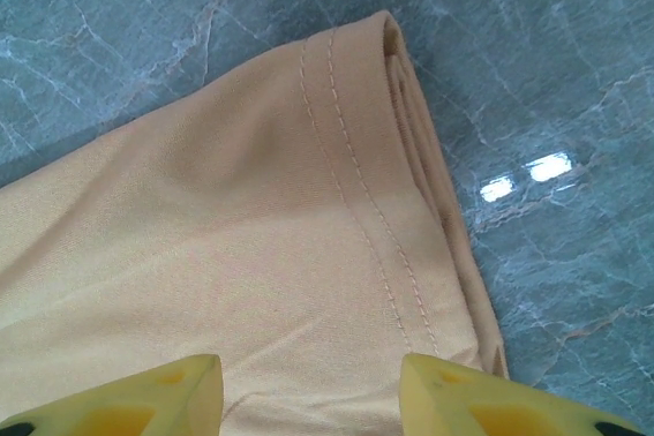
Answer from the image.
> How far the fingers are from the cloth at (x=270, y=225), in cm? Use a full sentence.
The straight-line distance between the gripper tips and the cloth is 3.9 cm.
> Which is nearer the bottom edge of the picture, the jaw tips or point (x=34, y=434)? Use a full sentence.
Point (x=34, y=434) is nearer the bottom of the picture than the jaw tips.
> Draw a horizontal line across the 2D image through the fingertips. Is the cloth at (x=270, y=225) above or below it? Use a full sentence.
In the 2D image, the cloth at (x=270, y=225) is above the fingertips.
